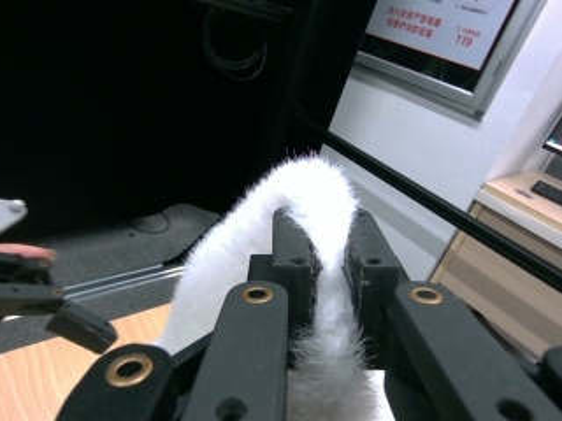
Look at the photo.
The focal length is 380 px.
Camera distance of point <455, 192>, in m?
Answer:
Somewhere near 1.294 meters.
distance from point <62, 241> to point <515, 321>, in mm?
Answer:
roughly 1757 millimeters
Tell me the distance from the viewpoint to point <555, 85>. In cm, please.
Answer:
About 115.5 centimeters.
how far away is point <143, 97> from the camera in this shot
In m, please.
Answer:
Depth: 1.384 meters.
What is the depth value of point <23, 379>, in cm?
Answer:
Somewhere near 46.2 centimeters.
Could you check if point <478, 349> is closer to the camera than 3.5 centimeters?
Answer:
no
